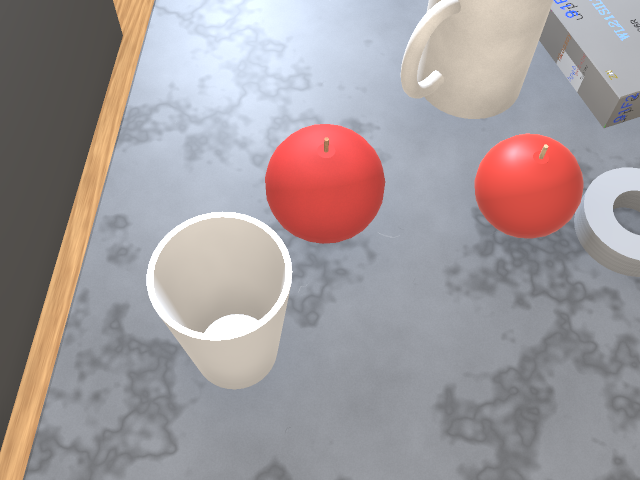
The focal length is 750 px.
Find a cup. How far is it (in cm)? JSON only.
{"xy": [223, 294], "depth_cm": 40.5}
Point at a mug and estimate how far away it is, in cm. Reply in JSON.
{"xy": [473, 54], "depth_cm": 45.2}
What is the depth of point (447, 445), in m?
0.391
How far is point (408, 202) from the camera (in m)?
0.468
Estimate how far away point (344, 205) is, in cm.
40.5
